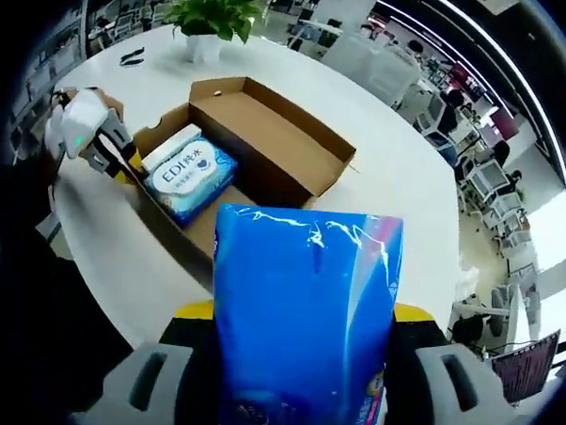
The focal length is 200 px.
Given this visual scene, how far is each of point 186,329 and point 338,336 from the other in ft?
0.228

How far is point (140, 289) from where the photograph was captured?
23.5cm

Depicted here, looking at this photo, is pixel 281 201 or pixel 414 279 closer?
pixel 281 201

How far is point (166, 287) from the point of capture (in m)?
0.252

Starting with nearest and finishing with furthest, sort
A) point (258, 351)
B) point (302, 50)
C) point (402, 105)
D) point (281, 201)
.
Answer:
1. point (258, 351)
2. point (281, 201)
3. point (402, 105)
4. point (302, 50)

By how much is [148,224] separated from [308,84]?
2.258 ft

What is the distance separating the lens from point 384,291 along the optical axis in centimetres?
7.6

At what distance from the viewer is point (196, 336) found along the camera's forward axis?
7.0 cm

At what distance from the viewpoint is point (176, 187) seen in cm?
25.3

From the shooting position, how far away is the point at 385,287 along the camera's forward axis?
0.252 feet

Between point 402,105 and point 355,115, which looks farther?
point 402,105

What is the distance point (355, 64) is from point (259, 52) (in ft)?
1.681

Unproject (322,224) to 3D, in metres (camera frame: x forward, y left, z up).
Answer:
(0.086, -0.018, -0.005)

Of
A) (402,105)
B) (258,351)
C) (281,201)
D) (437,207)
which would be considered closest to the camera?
(258,351)

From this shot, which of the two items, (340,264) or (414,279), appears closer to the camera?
(340,264)

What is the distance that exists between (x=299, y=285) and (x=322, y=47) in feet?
15.222

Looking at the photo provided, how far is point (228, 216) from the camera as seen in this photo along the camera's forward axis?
89 millimetres

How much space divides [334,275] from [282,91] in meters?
0.627

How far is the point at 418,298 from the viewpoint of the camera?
0.352 metres

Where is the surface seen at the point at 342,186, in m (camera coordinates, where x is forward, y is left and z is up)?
(0.427, -0.133, 0.058)

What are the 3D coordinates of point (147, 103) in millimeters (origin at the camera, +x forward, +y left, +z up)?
(392, 383, 301)

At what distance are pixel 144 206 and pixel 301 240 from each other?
1.100 feet

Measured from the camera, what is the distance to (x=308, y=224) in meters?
0.086
